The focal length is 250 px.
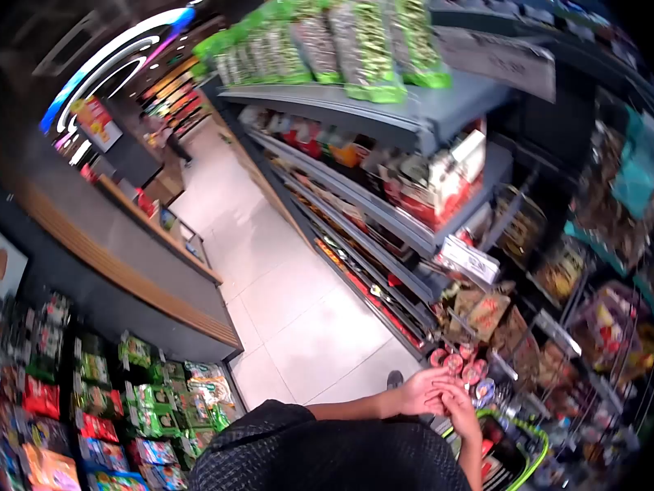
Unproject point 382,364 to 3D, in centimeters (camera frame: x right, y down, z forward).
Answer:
(36.2, 74.6, 144.3)

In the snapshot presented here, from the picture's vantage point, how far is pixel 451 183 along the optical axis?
38.1cm

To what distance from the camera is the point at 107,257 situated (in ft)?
3.267

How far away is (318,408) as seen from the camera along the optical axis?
43.6 cm

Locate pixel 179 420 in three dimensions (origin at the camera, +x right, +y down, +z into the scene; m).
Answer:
(-0.847, 1.034, 1.015)

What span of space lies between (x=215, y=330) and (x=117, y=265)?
36.34 inches

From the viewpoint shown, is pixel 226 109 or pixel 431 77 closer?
pixel 431 77

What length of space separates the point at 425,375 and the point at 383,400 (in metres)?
0.098

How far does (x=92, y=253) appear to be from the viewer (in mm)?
906

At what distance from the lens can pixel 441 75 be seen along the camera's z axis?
284mm

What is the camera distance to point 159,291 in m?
1.308

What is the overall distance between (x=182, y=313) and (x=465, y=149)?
1714mm

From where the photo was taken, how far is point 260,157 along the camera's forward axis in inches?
54.80

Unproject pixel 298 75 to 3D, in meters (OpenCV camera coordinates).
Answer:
(-0.059, -0.405, 0.495)

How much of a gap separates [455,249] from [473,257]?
1.39 inches

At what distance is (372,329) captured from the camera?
64.47 inches

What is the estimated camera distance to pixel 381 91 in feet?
0.967

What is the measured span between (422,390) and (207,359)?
1.770 metres

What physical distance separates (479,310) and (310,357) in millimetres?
1320
